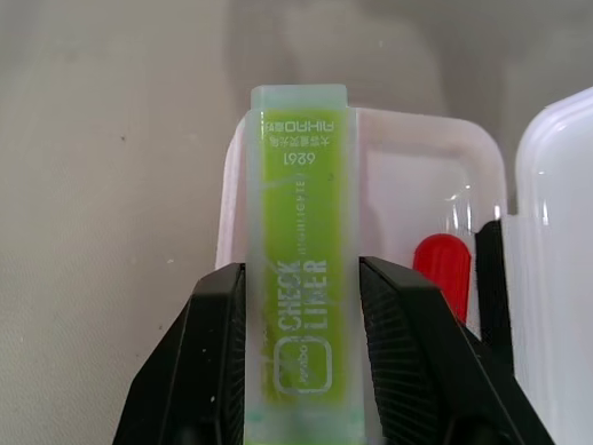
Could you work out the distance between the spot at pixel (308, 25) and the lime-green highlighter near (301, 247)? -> approximately 12.4cm
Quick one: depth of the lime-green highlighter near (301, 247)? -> approximately 9.6cm
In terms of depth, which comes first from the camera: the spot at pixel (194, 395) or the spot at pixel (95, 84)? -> the spot at pixel (194, 395)
